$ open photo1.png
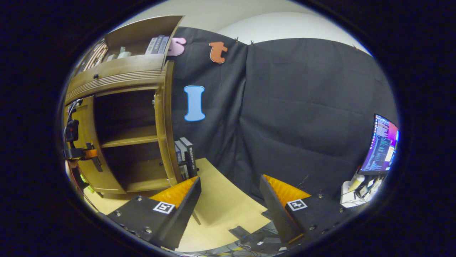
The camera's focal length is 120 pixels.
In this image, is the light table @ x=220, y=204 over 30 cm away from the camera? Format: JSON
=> {"estimate": true}
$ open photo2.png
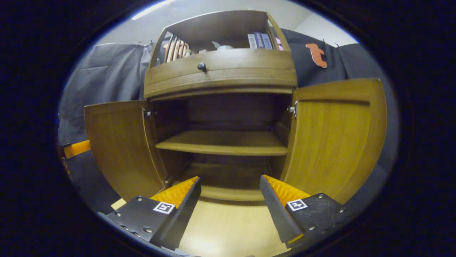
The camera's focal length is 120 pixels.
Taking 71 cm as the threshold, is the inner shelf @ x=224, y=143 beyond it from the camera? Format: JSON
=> {"estimate": false}
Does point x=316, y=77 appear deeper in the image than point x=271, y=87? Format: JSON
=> {"estimate": true}
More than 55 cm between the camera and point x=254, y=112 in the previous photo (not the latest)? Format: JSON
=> {"estimate": true}
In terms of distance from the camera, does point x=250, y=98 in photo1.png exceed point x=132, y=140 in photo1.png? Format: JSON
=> {"estimate": true}
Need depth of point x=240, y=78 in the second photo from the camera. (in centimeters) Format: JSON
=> {"estimate_cm": 26.1}
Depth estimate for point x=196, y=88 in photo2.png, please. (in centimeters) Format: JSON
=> {"estimate_cm": 28.5}
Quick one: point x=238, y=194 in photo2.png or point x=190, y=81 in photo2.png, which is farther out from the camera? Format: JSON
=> {"estimate": "point x=238, y=194 in photo2.png"}
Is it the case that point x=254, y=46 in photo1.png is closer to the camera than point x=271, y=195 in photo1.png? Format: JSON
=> {"estimate": false}
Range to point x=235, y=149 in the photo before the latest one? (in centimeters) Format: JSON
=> {"estimate_cm": 105.1}
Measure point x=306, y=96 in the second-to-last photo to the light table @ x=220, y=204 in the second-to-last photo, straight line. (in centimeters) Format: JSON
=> {"estimate_cm": 82.2}
